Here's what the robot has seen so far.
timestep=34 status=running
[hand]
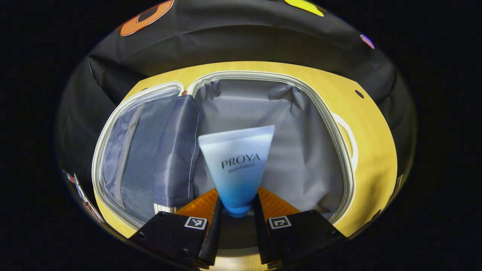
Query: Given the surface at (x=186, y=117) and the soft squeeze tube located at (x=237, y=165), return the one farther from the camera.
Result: The surface at (x=186, y=117) is farther.
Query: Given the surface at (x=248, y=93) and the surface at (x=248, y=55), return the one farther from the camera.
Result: Looks like the surface at (x=248, y=55).
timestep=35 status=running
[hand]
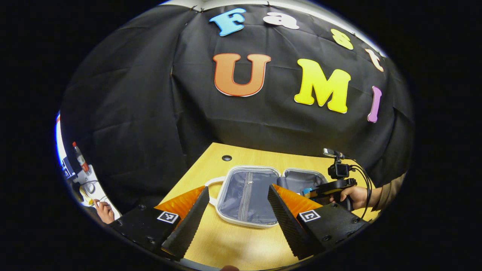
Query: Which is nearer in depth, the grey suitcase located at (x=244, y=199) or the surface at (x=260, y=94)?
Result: The grey suitcase located at (x=244, y=199) is closer.
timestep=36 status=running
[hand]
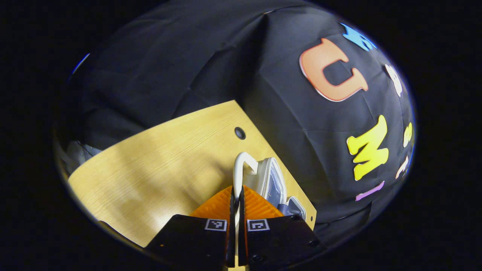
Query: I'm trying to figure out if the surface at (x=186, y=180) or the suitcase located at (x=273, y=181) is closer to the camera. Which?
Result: Closer: the surface at (x=186, y=180)
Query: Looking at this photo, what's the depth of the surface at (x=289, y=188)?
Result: Around 47.1 cm.
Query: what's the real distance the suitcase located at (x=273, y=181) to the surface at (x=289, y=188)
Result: Around 28.7 cm, point to point.
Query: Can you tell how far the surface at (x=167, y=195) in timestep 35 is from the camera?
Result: Looks like 30.1 cm.
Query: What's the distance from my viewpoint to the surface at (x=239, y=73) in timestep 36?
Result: Looks like 44.4 cm.
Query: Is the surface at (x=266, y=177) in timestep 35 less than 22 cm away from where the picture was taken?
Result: nope
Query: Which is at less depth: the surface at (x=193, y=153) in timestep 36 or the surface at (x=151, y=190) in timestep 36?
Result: The surface at (x=151, y=190) in timestep 36, it seems.
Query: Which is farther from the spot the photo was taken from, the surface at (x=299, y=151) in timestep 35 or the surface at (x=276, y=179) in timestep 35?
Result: I think the surface at (x=299, y=151) in timestep 35.
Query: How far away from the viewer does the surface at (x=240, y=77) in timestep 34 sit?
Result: The surface at (x=240, y=77) in timestep 34 sits about 18.3 cm away.
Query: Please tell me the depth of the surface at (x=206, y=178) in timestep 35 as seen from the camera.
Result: 42.2 cm from the camera.
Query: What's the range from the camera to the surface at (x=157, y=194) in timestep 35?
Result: I'd say 61.9 cm.
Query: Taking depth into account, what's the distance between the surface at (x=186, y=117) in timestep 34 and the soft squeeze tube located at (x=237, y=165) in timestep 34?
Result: Estimated: 11.5 cm.
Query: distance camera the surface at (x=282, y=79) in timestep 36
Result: Approximately 39.4 cm.
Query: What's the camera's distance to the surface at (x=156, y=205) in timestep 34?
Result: The surface at (x=156, y=205) in timestep 34 sits about 7.9 cm away.
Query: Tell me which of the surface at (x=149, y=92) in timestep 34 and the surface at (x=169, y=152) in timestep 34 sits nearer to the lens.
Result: The surface at (x=169, y=152) in timestep 34 is closest.
